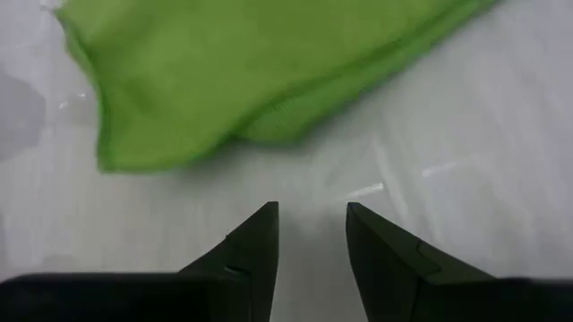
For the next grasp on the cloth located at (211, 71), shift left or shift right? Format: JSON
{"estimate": "left"}
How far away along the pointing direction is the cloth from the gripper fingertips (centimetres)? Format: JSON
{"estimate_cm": 6.3}
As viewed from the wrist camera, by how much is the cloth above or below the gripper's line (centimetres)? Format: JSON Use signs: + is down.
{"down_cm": -4.6}
